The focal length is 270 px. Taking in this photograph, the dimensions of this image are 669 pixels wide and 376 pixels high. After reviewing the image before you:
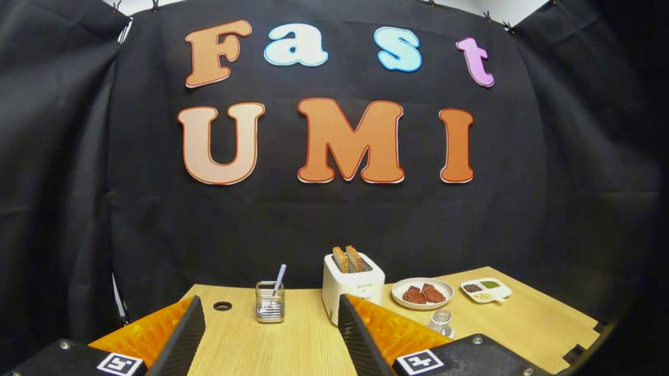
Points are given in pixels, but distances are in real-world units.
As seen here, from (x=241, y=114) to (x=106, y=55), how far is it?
0.779 meters

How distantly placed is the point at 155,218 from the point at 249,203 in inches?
14.35

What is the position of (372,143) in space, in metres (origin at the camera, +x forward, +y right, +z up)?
(0.878, 0.131, 0.167)

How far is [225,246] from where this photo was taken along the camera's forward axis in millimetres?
831

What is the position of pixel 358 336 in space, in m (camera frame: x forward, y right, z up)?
(0.110, 0.016, -0.080)

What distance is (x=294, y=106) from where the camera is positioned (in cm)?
84.7

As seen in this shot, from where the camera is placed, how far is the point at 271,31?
848 millimetres

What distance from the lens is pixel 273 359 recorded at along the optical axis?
0.448 m

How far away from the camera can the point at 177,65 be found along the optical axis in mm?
800

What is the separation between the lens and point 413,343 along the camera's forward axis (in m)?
0.094

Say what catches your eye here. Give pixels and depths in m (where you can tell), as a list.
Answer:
- white toaster [352, 284]: 0.586 m
- small white sauce dish [486, 290]: 0.718 m
- small bottle [441, 323]
- small clear glass cup [270, 302]

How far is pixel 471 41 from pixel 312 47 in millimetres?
804

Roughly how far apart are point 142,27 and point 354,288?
4.730 feet

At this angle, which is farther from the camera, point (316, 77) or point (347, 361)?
point (316, 77)

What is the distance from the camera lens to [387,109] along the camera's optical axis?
2.903 feet

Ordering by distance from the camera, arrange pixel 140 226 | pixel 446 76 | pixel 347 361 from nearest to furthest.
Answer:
1. pixel 347 361
2. pixel 140 226
3. pixel 446 76

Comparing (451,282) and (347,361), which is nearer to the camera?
(347,361)

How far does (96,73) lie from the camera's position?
660 millimetres
